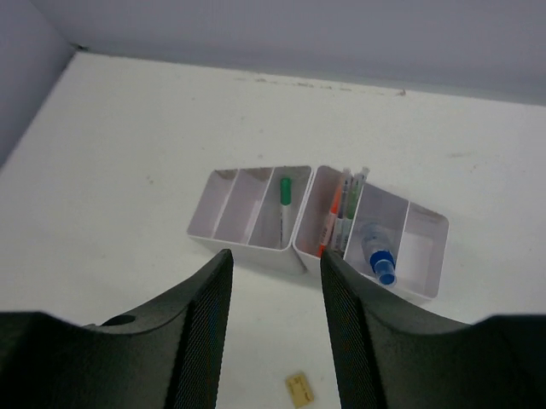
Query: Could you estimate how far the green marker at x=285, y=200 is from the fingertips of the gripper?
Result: 237 millimeters
